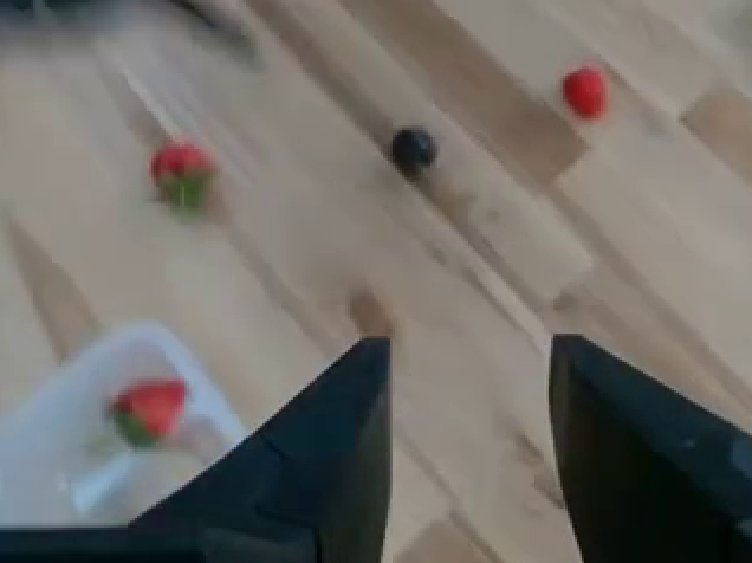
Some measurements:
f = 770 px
From the camera's perspective, is 'to the left of the red strawberry at [147, 408]' a wrong description of where the red berry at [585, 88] is?
[A] no
[B] yes
=> [B] yes
If the red berry stays put and the red strawberry at [147, 408] is nudged so they separate, which way is the red strawberry at [147, 408] nudged, right or left, as the camera sees it?
[A] right
[B] left
=> [B] left
Counting pixel rows from the top of the image, which of the red strawberry at [147, 408] or the red berry has the higher row index?
[A] the red strawberry
[B] the red berry
=> [A] the red strawberry
If a printer prints this photo starting from its bottom edge, which of the red strawberry at [147, 408] or the red berry gets printed first?
[A] the red berry
[B] the red strawberry
=> [B] the red strawberry
